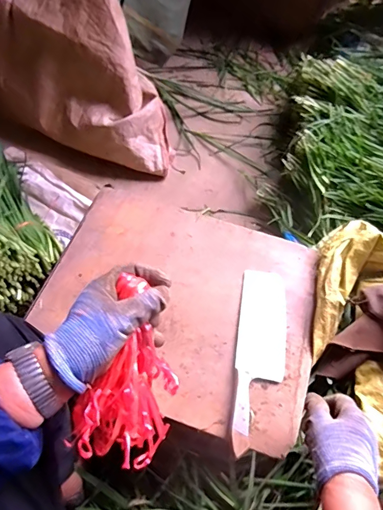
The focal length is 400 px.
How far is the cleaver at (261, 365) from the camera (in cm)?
61.0
